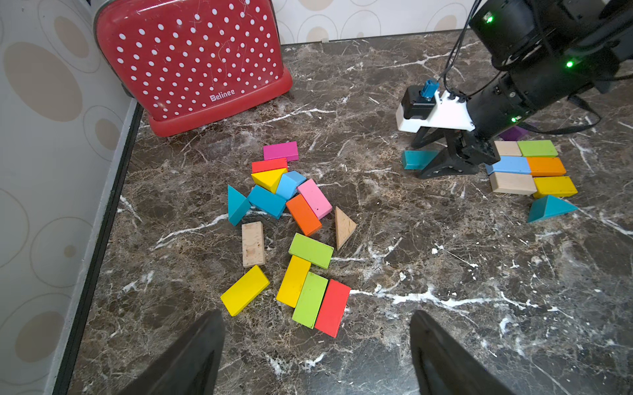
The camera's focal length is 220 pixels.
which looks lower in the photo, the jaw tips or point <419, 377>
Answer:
point <419, 377>
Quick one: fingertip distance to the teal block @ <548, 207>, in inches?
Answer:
about 16.3 in
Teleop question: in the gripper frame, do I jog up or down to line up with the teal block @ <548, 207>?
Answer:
down
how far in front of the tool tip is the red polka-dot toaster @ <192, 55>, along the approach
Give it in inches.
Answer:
about 12.6 in
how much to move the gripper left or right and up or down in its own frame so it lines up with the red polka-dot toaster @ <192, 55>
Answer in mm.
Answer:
left: 180 mm / up: 117 mm
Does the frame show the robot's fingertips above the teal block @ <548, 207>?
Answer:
no
